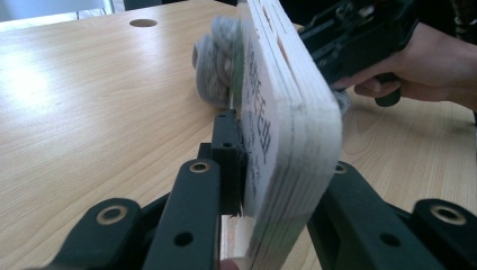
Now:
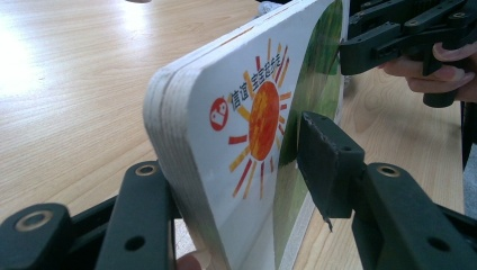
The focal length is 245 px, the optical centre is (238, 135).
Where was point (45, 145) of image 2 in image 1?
[60, 163]
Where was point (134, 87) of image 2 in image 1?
[140, 104]
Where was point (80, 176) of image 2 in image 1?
[89, 188]
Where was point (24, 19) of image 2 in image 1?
[45, 53]
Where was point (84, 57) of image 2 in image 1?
[96, 81]
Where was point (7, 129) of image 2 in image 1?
[28, 151]
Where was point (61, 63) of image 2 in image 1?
[75, 88]
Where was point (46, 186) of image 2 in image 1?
[60, 199]
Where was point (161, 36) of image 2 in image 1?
[166, 55]
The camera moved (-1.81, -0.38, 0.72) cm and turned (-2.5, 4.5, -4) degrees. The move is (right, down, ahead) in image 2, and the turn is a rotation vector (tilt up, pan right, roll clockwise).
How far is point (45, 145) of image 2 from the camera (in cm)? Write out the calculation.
Match in image 1: (60, 163)
Lens distortion: small
With the camera's turn undone = (60, 163) rotated by (2.5, -4.5, 4) degrees = (28, 140)
Parallax in x = 28 − 45 = -17 px
Pixels from centre = 28 − 238 = -210 px
Depth = (focal length × move right − pixels from centre × move ahead) / parallax = (245 × (-1.81) − (-210) × 0.72) / (-17) = (-443.45 − (-151.2)) / (-17) = -292.25 / (-17) = 17.2 cm
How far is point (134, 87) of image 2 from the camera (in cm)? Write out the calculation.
Match in image 1: (140, 104)
Lens distortion: small
With the camera's turn undone = (140, 104) rotated by (2.5, -4.5, 4) degrees = (119, 84)
Parallax in x = 119 − 134 = -15 px
Pixels from centre = 119 − 238 = -119 px
Depth = (focal length × move right − pixels from centre × move ahead) / parallax = (245 × (-1.81) − (-119) × 0.72) / (-15) = (-443.45 − (-85.68)) / (-15) = -357.77 / (-15) = 23.9 cm
